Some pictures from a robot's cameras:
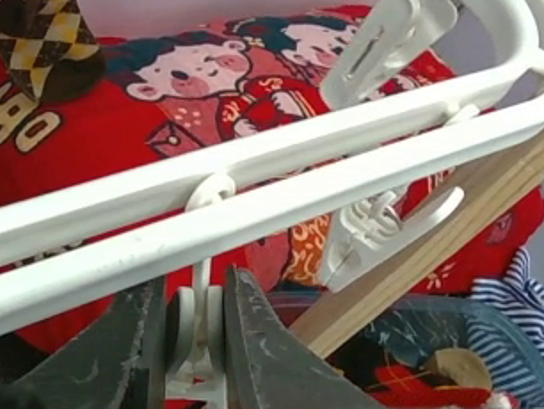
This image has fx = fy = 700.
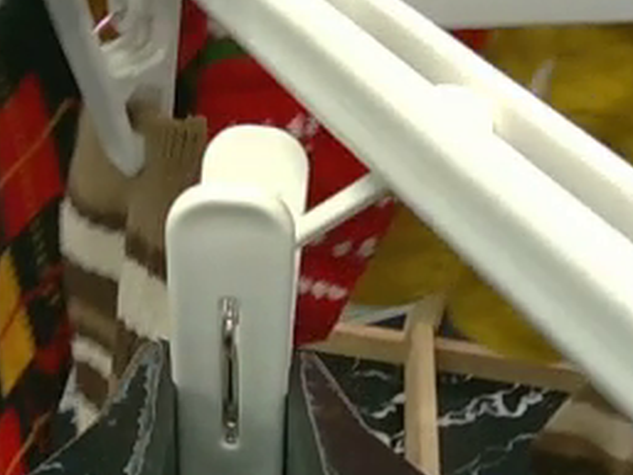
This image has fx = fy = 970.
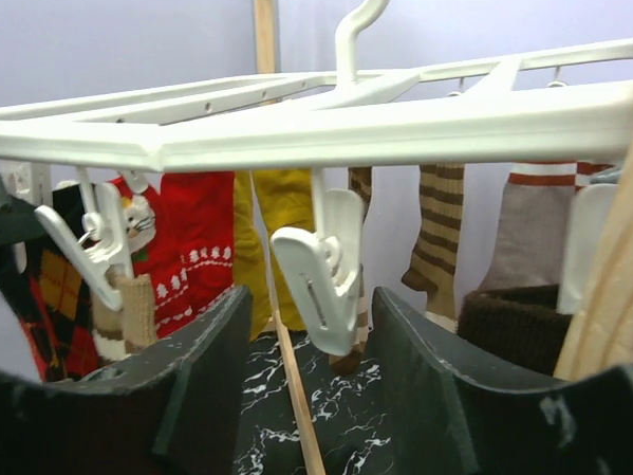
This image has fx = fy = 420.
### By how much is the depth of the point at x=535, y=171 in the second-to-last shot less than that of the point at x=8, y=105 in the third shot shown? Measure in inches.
14.7 inches

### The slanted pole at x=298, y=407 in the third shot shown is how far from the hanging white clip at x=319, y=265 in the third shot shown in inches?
roughly 20.3 inches

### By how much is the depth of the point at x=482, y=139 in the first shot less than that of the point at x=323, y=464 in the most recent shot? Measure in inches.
14.4 inches

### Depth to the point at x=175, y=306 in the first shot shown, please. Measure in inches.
roughly 5.2 inches

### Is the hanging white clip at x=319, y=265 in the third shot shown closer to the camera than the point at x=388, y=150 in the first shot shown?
yep

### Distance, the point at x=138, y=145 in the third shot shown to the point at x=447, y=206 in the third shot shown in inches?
roughly 13.7 inches

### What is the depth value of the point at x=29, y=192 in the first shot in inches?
roughly 20.1 inches

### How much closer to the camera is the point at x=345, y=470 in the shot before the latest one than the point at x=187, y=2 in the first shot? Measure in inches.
27.0 inches

